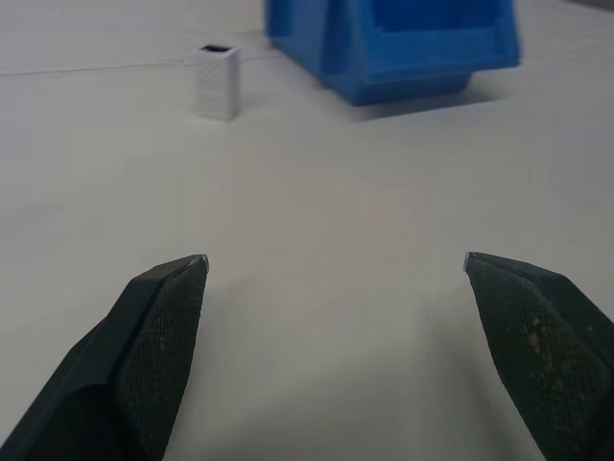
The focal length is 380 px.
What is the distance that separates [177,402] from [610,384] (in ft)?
0.25

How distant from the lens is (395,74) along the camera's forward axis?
8.42 inches

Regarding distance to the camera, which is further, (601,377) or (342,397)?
(342,397)

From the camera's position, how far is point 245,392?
0.10 metres

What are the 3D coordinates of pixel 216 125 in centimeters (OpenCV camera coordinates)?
(-5.1, -6.0, 21.3)

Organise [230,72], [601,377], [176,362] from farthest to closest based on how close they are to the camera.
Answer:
1. [230,72]
2. [176,362]
3. [601,377]

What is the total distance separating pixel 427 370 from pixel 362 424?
0.03 m

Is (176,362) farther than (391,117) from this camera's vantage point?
No

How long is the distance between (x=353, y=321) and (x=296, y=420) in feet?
0.12

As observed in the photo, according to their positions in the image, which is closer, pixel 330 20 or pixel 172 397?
pixel 172 397

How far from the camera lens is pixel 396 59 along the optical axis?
0.21 metres

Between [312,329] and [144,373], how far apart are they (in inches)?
2.45

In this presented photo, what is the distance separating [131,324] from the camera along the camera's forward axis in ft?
0.21

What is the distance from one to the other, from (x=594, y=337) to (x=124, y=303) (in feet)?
0.27

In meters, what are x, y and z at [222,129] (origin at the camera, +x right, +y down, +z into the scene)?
(-0.047, -0.057, 0.211)

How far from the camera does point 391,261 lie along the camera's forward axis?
0.474ft

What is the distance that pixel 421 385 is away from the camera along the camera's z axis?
0.11 meters

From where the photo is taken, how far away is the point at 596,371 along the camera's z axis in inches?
2.29

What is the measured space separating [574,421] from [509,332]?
2.0cm

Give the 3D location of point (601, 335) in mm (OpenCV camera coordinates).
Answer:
(48, 17, 61)

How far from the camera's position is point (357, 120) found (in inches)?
9.45

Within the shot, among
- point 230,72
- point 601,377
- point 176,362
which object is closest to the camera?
point 601,377

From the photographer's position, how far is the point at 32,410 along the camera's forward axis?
0.06 metres
